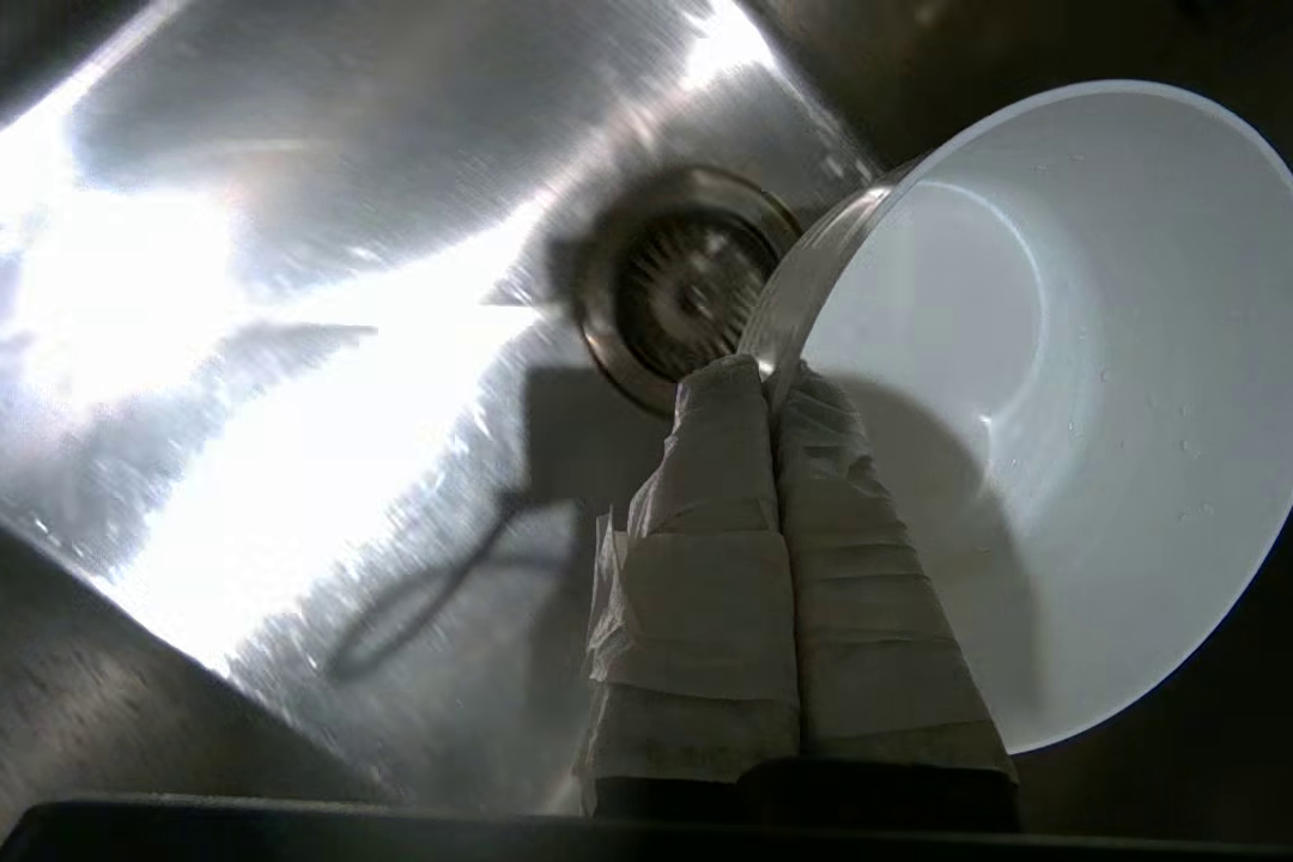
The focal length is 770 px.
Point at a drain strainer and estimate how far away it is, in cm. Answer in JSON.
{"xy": [698, 235], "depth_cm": 35.9}
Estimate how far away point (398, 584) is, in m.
0.34
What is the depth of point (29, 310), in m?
0.29
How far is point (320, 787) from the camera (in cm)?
32.5
